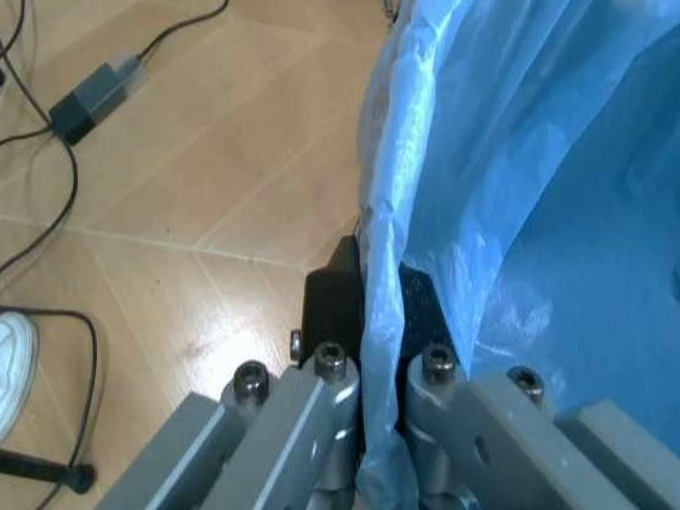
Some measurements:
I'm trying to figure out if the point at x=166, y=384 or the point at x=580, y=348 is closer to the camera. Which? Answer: The point at x=580, y=348 is closer to the camera.
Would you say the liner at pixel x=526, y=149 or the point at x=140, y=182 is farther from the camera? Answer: The point at x=140, y=182 is farther.
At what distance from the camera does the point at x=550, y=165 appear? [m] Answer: Approximately 0.203 m.
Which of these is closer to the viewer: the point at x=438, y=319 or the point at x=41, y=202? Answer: The point at x=438, y=319 is the nearer one.
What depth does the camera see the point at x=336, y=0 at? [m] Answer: The camera is 0.860 m from the point at x=336, y=0.
